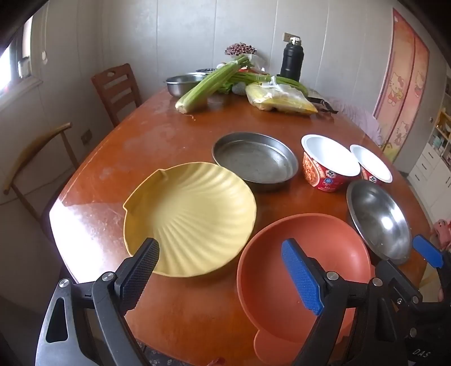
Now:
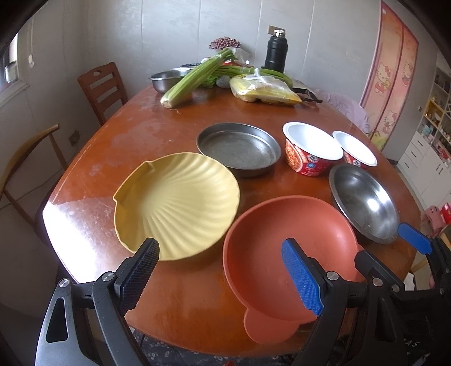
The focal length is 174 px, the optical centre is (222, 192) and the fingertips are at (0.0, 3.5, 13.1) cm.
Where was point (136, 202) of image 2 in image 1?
[147, 212]
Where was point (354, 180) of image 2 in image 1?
[370, 197]
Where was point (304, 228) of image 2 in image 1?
[319, 247]
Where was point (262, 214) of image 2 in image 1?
[279, 232]
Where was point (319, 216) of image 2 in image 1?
[334, 235]
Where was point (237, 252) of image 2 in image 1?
[251, 271]
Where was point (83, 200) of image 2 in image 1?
[92, 205]
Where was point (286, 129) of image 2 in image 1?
[304, 142]
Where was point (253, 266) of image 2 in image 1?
[266, 285]
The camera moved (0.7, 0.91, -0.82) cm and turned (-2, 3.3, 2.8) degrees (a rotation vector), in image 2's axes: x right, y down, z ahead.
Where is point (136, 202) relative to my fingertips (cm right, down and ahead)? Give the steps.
Match in image 1: (147, 212)
Lens distortion: small
With the camera's turn undone = (147, 212) rotated by (2, -3.3, -2.8) degrees = (136, 210)
Shift in y = 210 − 202 = 8 px, too small to triangulate
Depth by eye ≈ 19.8 cm
Right of the camera ≈ -10.7 cm
Down from the camera ≈ 1.2 cm
Offset = (right, down, depth) − fingertips = (-10.7, 1.2, 19.8) − (0.0, 3.5, 13.1) = (-10.7, -2.3, 6.7) cm
Between the fingers? no
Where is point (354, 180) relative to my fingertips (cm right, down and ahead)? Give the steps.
Match in image 1: (370, 197)
Lens distortion: too large to triangulate
Depth by eye ≈ 22.6 cm
Right of the camera ≈ 21.9 cm
Down from the camera ≈ -2.0 cm
Offset = (right, down, depth) − fingertips = (21.9, -2.0, 22.6) − (0.0, 3.5, 13.1) = (21.9, -5.5, 9.5) cm
Between the fingers? no
